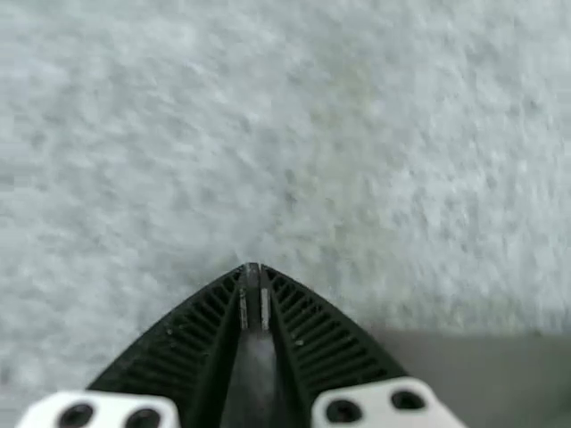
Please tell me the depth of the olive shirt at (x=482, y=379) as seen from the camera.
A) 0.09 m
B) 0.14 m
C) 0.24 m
B
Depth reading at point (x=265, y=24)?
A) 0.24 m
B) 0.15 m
B
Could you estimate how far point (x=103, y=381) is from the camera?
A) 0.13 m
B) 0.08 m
B
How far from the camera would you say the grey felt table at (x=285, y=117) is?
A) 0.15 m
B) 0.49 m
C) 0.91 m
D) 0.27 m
A
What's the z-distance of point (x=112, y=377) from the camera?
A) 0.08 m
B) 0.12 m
A
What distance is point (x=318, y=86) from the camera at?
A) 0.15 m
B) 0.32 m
A
